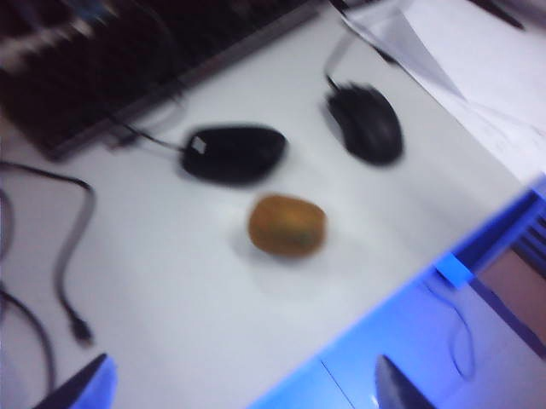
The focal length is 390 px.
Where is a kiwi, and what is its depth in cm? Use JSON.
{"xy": [287, 225], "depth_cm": 30.7}
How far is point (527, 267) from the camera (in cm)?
120.1
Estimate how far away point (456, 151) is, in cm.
43.9
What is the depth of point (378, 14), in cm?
58.5
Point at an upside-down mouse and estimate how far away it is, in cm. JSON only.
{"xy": [232, 153], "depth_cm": 37.6}
